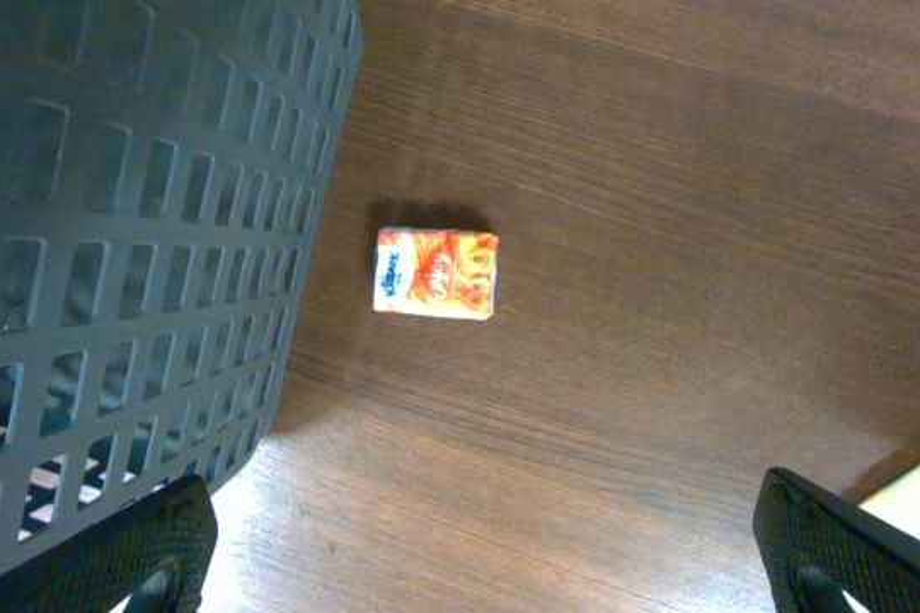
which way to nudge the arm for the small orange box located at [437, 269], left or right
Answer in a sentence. Pretty sure it's left.
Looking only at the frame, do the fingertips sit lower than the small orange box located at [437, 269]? Yes.
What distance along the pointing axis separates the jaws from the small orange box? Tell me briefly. Around 24.7 cm forward.
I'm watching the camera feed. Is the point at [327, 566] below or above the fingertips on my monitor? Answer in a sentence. The point at [327, 566] appears below the fingertips in the picture.
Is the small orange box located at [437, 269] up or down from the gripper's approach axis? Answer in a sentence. Move the gripper down.
